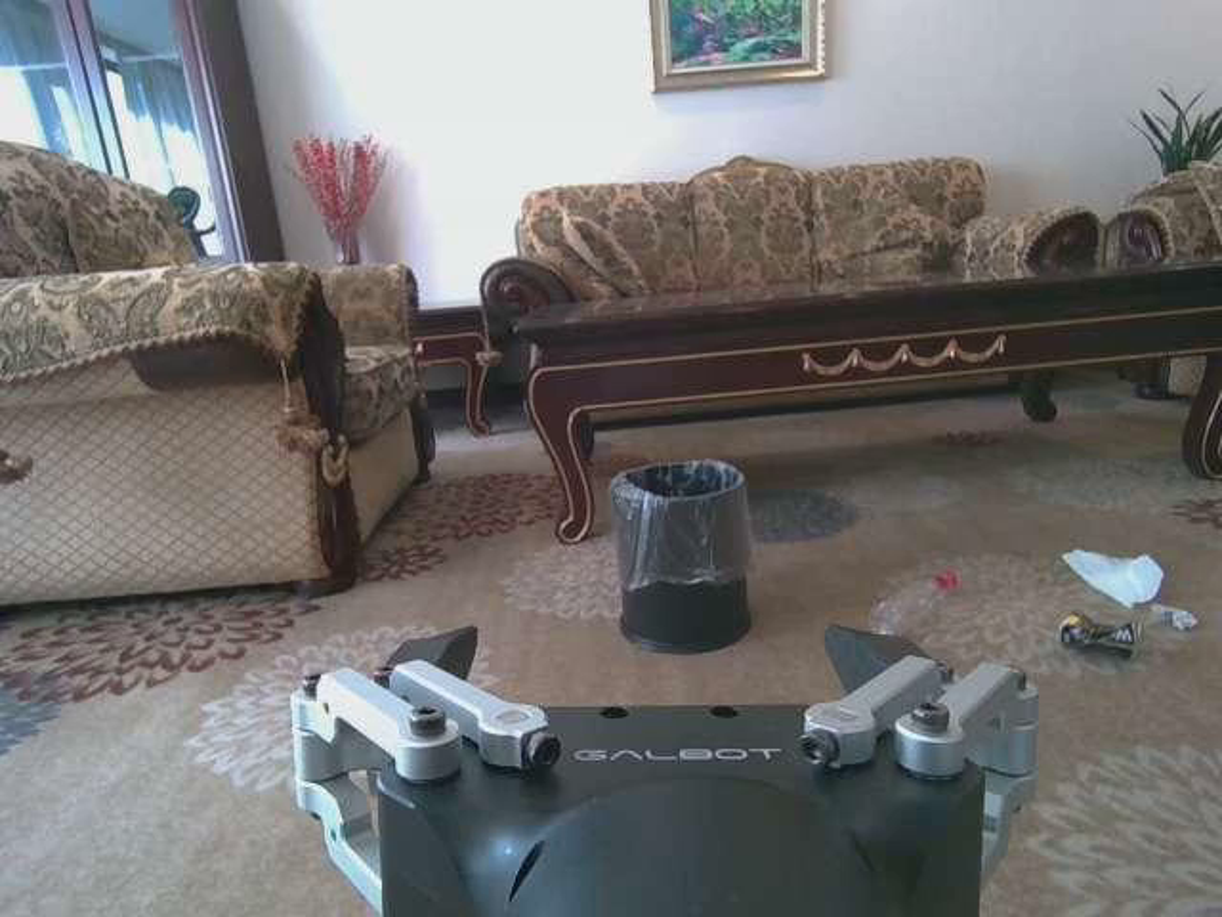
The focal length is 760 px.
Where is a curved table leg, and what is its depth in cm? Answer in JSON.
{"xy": [1041, 392], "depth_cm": 242.0}
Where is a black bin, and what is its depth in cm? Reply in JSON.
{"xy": [680, 514], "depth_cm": 113.9}
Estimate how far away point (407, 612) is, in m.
1.452
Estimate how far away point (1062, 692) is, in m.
1.012
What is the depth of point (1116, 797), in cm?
81.7
